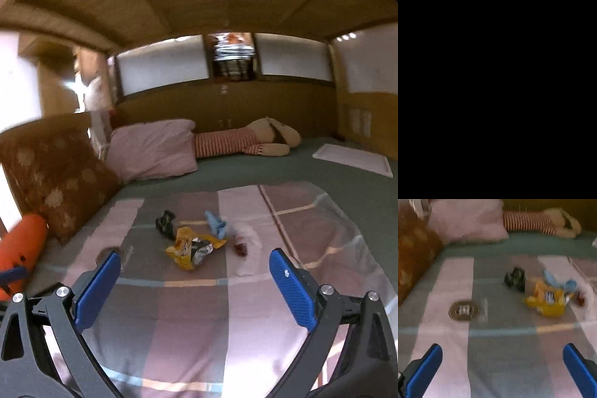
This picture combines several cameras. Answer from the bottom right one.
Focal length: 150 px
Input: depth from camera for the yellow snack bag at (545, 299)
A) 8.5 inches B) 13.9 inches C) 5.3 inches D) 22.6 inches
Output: B)
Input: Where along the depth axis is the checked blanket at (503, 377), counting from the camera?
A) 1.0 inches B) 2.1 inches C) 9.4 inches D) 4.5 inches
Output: C)
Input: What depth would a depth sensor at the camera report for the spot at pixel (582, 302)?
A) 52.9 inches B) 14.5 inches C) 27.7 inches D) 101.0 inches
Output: B)
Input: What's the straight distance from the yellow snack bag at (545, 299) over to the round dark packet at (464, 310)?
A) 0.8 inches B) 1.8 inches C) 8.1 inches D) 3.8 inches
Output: C)
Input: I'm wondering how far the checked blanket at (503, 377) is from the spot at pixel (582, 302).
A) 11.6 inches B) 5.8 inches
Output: A)
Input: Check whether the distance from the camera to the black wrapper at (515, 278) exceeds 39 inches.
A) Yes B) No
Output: B)
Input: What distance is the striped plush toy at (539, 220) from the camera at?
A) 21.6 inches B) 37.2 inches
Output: B)
